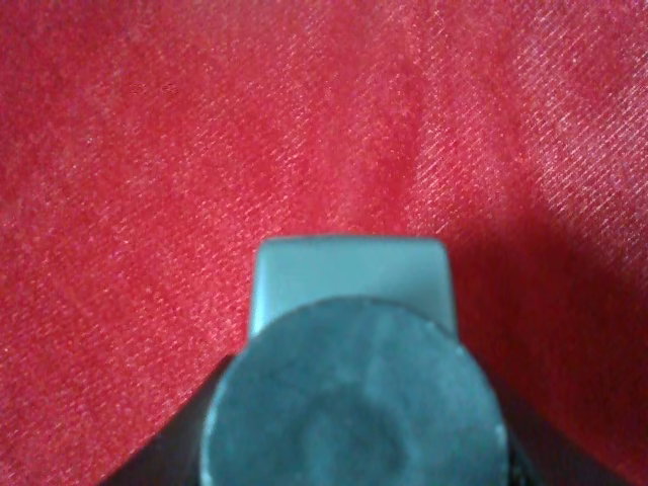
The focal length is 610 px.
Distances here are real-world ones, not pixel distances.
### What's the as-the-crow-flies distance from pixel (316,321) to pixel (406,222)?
Around 12.6 cm

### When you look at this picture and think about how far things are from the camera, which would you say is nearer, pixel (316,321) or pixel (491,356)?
Pixel (316,321)

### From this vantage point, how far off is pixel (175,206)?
Around 21.7 cm

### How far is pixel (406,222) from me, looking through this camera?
Around 20.7 cm

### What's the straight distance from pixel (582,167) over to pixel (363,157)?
Around 7.1 cm

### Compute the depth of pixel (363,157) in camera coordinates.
Around 21.0 cm

